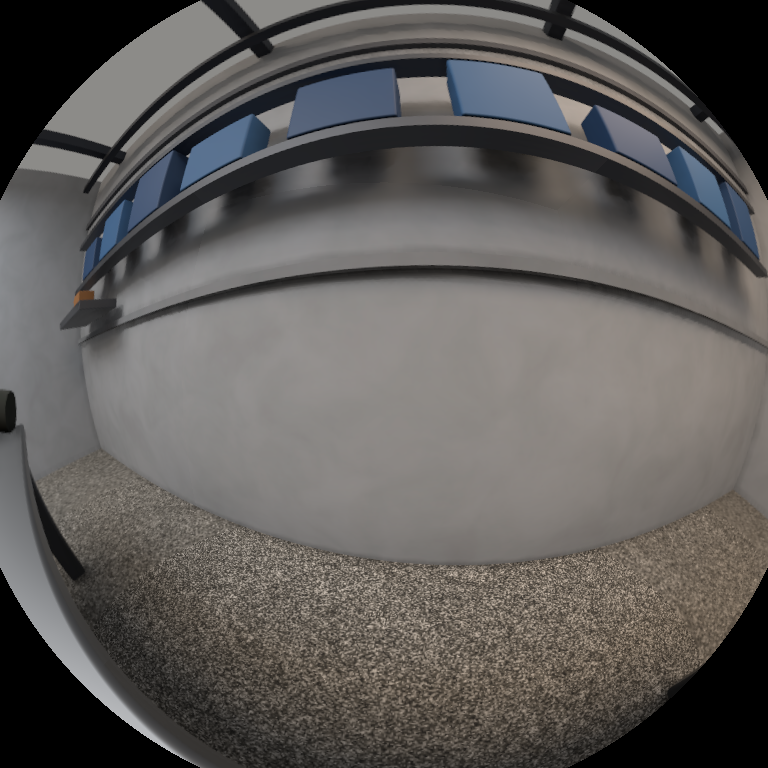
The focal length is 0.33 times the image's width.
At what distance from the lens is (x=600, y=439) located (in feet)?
2.292

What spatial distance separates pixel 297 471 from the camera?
940mm

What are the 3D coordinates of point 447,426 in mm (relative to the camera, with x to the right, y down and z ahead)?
(202, 135, 793)

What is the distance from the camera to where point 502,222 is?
622mm

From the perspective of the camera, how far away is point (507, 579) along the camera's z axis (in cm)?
78.8

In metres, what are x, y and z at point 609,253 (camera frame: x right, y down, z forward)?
(0.777, -0.450, 0.557)

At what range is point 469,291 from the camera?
0.693 metres

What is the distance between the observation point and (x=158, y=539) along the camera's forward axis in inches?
32.64

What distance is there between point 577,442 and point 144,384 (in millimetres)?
2165

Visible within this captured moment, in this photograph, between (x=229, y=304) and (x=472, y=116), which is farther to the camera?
(x=229, y=304)

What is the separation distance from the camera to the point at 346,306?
0.767 meters

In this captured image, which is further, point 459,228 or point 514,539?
point 514,539

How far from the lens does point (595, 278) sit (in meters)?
0.563

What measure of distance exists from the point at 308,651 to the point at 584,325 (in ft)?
4.708

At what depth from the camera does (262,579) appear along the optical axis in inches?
31.53

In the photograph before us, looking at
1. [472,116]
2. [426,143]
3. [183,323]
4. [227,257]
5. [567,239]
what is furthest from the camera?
[183,323]

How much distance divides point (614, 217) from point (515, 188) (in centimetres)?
41.6

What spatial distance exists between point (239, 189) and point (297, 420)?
0.997 metres

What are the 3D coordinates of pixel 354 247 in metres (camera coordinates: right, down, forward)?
(-0.092, -0.427, 0.722)

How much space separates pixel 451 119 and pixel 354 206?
41.6cm

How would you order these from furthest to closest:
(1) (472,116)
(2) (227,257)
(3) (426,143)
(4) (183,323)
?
(4) (183,323) → (2) (227,257) → (3) (426,143) → (1) (472,116)

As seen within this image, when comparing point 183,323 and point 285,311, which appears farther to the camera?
point 183,323

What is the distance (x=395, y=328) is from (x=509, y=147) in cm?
67.3
